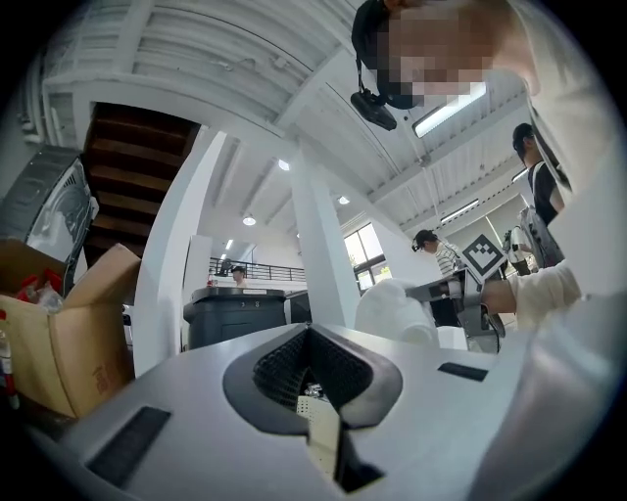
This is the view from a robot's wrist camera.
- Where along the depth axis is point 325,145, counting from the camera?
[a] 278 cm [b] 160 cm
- b
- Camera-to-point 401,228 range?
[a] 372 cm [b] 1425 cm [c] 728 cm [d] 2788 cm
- a
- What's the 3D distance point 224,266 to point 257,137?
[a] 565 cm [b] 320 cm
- a
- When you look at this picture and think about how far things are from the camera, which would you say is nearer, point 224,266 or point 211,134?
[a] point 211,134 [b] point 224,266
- a
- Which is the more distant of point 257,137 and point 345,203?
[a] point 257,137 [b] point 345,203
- b
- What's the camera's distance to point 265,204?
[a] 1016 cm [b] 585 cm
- b
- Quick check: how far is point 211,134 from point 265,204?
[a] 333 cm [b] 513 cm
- b
